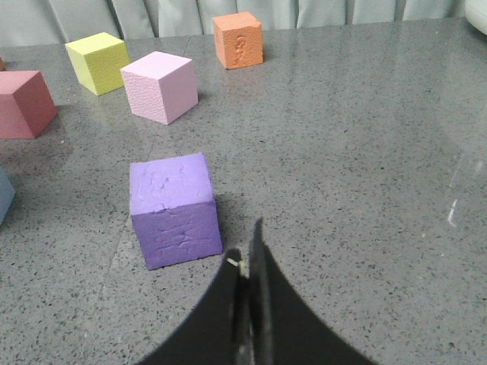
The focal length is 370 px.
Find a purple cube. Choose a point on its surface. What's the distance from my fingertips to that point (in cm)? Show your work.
Where the fingertips would meet: at (250, 276), depth ≈ 11.7 cm
Purple cube: at (173, 205), depth ≈ 25.8 cm
Forward = object depth − fingertip depth = 25.8 − 11.7 = 14.1 cm
Right of the fingertips ≈ -5.0 cm
Down from the fingertips ≈ -1.0 cm
Distance = √(forward² + right² + down²) = √(14.1² + (-5.0)² + (-1.0)²) = 15.0 cm
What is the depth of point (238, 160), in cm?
39.1
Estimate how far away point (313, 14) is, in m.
0.68
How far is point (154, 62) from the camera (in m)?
0.45
